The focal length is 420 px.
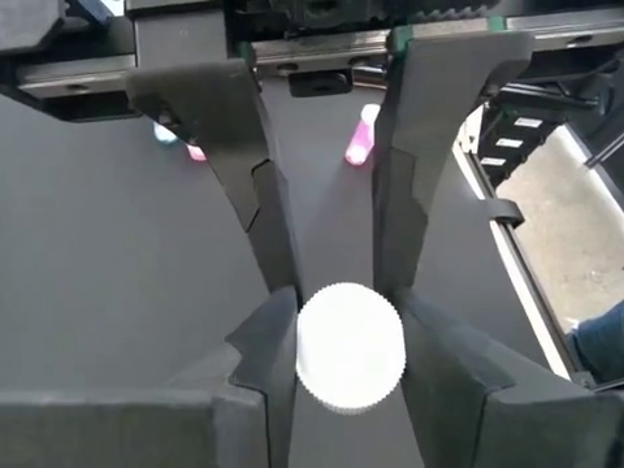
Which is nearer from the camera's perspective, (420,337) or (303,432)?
(420,337)

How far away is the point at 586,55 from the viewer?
12.6 centimetres

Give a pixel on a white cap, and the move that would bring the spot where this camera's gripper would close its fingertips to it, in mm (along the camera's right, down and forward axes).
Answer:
(351, 347), offset (0, 5, -16)

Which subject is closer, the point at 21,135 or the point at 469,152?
the point at 21,135

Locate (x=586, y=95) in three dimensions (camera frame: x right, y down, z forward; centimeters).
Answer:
(41.0, -20.7, 63.0)

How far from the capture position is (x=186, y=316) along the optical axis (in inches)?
12.14

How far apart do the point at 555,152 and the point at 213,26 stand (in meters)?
2.319

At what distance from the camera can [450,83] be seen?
104mm

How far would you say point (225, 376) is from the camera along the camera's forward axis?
63 mm

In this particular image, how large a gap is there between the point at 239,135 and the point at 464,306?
0.330m

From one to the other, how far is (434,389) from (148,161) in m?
0.358

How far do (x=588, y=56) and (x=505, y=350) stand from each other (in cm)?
10.4

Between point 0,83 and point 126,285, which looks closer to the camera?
point 0,83

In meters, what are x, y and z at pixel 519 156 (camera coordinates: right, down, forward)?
(0.341, -0.127, 0.695)

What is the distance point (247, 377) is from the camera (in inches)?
2.47

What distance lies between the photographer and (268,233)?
0.114m

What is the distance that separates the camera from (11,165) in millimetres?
338

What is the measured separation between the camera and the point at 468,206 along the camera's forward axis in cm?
46.3
